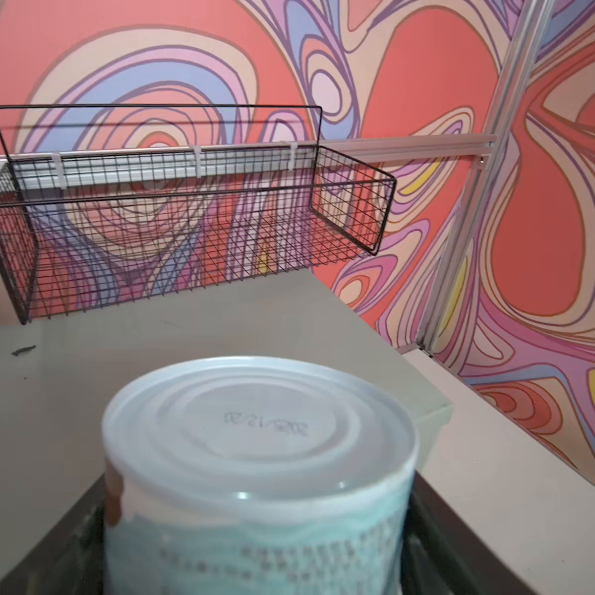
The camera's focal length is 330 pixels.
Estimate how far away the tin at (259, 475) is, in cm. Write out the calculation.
Physical span ~ 6.0 cm
Opposite edges: (109, 475), (413, 475)
Span in the image = 413 - 109 = 304 px
Distance from the camera = focal length * physical span / span in the image = 330 * 6.0 / 304 = 6.5 cm
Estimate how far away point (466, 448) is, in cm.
60.0
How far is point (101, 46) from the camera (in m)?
0.358
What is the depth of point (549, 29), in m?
0.544
